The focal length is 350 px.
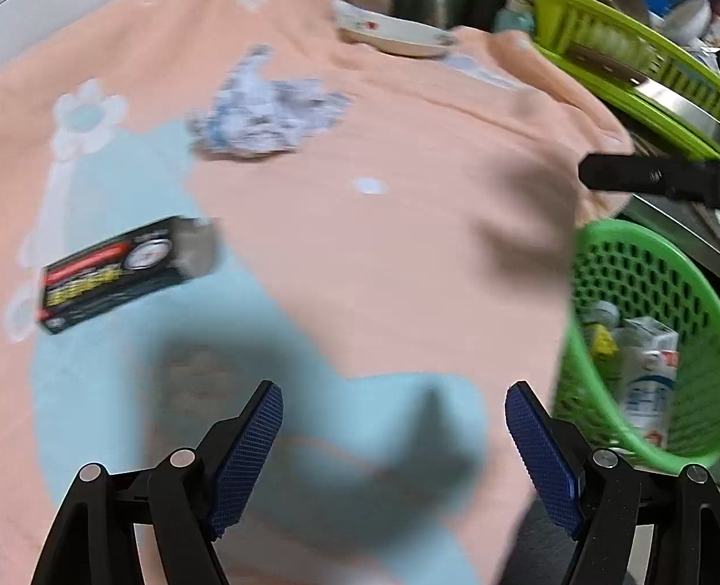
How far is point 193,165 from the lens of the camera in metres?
0.25

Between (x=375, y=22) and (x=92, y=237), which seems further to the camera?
(x=375, y=22)

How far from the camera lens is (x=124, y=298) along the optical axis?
0.571ft

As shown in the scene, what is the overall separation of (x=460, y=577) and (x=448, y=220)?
208 mm

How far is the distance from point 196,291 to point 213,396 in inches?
2.49

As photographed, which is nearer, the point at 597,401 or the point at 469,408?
the point at 469,408

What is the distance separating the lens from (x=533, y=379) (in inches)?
6.64

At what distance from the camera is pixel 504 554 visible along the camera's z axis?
12.0 centimetres

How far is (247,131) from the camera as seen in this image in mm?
227

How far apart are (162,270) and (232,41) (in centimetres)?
33.5

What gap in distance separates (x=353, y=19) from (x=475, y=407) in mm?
585

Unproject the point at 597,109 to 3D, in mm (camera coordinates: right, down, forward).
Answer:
(307, -246, 343)

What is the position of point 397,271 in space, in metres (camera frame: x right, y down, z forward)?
(0.022, -0.012, 0.202)

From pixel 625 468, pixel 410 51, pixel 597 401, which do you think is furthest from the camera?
pixel 410 51

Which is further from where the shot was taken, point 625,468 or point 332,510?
point 332,510

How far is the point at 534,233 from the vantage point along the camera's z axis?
226 millimetres

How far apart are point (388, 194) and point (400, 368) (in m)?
0.12

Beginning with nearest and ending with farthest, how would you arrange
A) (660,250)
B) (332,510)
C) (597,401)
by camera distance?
(332,510) → (597,401) → (660,250)

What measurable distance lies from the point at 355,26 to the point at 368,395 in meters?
0.56

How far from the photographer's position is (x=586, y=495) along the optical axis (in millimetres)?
56

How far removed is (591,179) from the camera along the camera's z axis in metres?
0.13

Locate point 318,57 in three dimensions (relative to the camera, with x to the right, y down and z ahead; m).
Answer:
(-0.058, -0.291, 0.369)

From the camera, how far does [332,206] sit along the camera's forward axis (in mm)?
229
